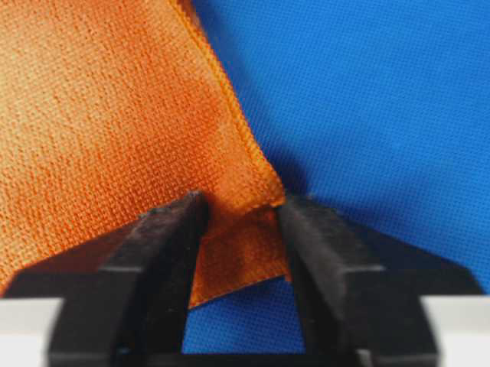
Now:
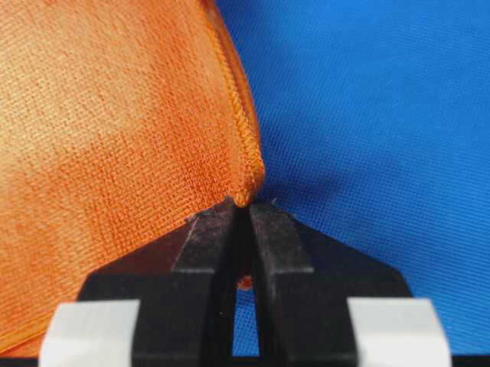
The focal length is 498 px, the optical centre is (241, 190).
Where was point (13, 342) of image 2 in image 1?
out of view
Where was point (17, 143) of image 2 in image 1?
out of view
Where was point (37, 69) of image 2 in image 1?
out of view
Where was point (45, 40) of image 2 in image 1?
out of view
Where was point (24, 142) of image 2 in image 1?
out of view
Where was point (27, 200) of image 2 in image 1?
out of view
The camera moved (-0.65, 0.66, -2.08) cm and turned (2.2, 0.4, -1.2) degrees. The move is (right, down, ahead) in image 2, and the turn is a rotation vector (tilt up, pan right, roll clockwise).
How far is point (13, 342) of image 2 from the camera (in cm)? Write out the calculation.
Same point in image 1: out of view, so can't triangulate
Depth by eye ≈ 17.8 cm
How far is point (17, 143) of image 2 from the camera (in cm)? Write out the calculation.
Same point in image 1: out of view, so can't triangulate
Depth by eye ≈ 18.6 cm
